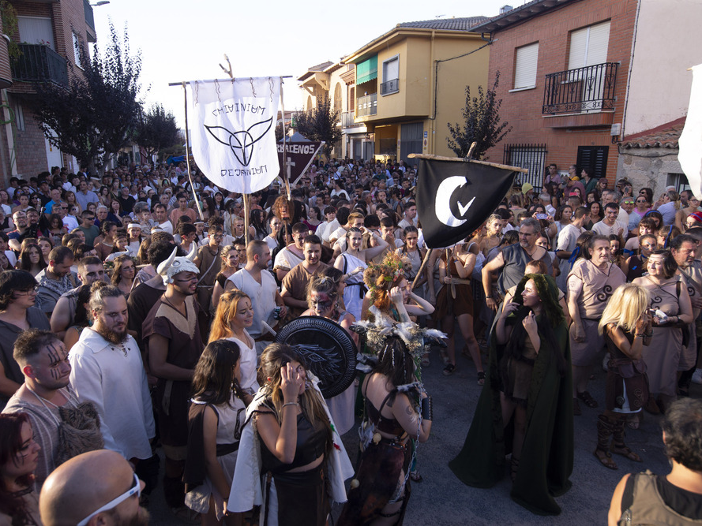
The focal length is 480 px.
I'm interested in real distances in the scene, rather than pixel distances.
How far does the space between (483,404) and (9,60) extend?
1704cm

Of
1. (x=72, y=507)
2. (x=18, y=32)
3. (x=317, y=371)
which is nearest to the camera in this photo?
(x=72, y=507)

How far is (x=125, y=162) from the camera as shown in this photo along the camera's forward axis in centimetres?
3937

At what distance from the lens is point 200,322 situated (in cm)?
519

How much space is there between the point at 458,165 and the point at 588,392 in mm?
3092

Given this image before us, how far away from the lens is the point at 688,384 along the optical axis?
18.1 feet

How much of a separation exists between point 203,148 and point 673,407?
4954 millimetres

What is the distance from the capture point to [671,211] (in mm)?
8460

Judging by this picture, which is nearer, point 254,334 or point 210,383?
point 210,383

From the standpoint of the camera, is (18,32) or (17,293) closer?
(17,293)

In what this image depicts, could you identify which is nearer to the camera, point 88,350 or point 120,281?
point 88,350

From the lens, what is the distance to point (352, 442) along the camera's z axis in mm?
4587

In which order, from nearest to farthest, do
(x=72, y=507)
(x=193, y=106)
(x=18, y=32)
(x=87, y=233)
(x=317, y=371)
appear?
(x=72, y=507) → (x=317, y=371) → (x=193, y=106) → (x=87, y=233) → (x=18, y=32)

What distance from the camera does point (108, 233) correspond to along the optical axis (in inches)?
256

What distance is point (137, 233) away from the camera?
654 centimetres

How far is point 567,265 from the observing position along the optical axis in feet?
22.1

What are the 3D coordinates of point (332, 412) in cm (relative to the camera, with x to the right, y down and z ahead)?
(-16, 123, 397)

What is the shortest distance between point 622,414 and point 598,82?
40.6 ft

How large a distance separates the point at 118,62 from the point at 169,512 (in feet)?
57.7

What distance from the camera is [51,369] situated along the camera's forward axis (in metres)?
2.49

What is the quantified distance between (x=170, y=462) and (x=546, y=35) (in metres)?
16.7

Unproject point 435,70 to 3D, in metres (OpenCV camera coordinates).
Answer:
(4.26, -9.73, 24.56)

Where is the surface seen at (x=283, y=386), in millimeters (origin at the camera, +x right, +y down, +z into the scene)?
(-338, 619, 2429)
